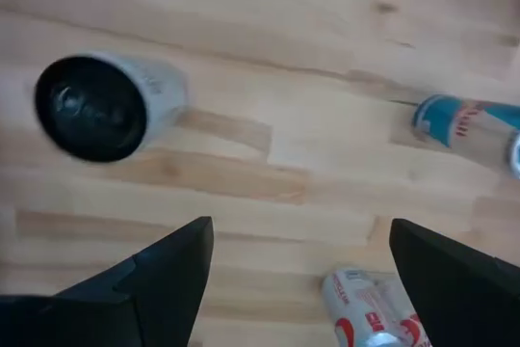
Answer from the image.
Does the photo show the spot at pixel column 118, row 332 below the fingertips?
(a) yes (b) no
(a)
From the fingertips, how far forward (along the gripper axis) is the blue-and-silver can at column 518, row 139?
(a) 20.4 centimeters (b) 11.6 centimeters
(b)
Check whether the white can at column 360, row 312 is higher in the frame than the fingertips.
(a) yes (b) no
(b)
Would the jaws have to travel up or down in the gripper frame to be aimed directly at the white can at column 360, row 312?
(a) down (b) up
(a)
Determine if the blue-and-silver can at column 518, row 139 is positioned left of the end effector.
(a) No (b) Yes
(a)
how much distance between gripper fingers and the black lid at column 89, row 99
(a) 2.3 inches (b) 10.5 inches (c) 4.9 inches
(c)
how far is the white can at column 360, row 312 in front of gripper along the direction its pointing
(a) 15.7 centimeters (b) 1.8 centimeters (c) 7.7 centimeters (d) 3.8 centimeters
(a)
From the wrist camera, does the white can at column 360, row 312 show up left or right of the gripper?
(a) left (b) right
(b)
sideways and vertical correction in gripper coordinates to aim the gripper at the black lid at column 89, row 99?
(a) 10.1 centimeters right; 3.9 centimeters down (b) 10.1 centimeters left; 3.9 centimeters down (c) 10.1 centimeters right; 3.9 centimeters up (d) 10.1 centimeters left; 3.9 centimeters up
(d)
